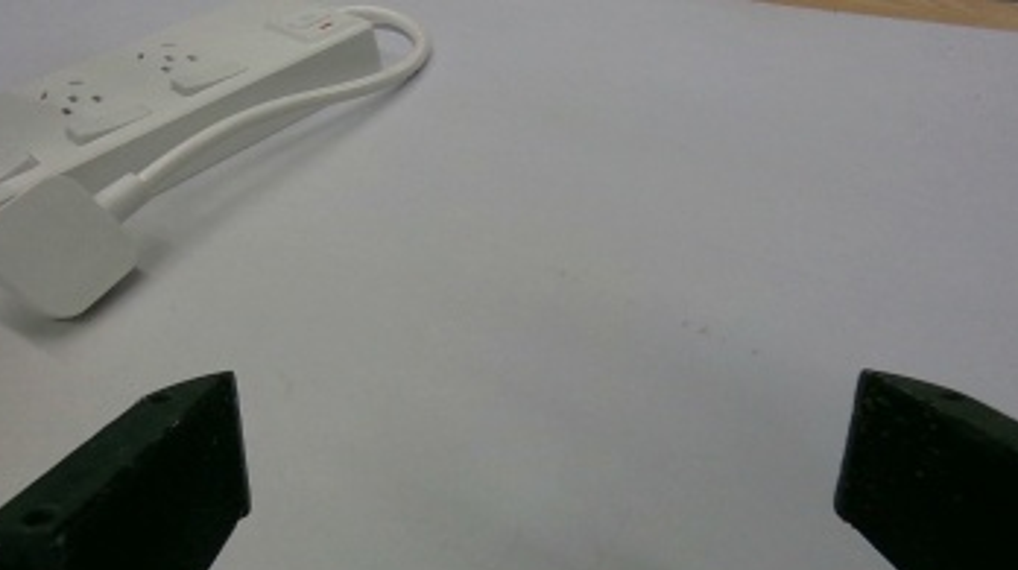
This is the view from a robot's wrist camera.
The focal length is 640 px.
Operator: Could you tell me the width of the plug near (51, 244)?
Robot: 37 mm, roughly.
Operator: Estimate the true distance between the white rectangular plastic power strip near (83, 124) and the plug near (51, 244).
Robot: About 74 mm, straight-line.
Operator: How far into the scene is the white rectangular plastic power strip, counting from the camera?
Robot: I'd say 238 mm.
